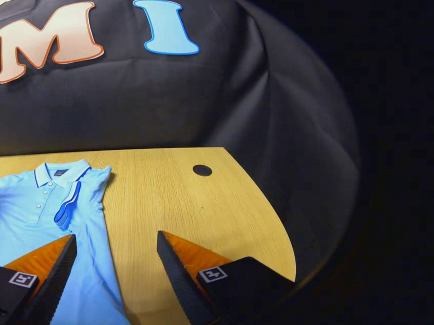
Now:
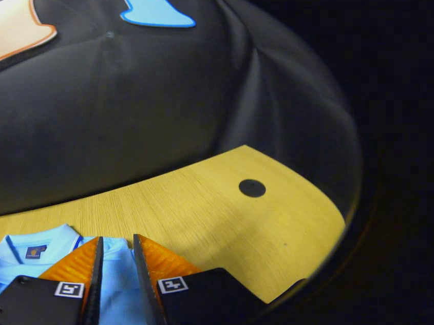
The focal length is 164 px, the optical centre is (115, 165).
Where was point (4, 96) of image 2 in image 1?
[69, 85]
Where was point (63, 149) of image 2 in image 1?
[95, 120]
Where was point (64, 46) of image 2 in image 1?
[107, 62]
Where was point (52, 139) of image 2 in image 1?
[90, 114]
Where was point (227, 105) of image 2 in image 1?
[213, 114]
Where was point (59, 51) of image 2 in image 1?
[103, 64]
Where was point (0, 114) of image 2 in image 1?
[64, 94]
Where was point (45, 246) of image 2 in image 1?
[67, 169]
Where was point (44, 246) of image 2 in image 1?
[67, 169]
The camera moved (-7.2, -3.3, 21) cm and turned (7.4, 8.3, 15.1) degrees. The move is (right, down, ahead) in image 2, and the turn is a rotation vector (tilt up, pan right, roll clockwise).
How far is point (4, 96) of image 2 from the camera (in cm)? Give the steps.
Same point in image 1: (69, 85)
Lens distortion: too large to triangulate
Estimated depth: about 19.1 cm
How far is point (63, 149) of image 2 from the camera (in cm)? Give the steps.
Same point in image 1: (95, 120)
Lens distortion: too large to triangulate
Estimated depth: about 26.2 cm
